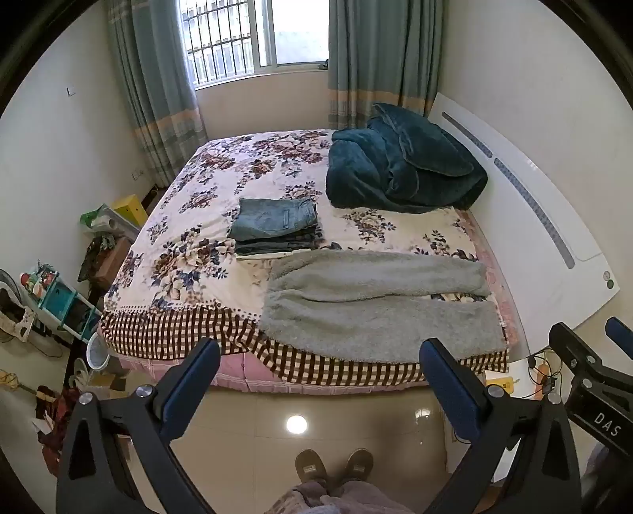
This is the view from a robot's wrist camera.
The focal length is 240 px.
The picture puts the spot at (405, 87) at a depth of 140 cm.
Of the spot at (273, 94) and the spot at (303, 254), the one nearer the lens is the spot at (303, 254).
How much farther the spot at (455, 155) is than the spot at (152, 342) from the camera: 27 cm.
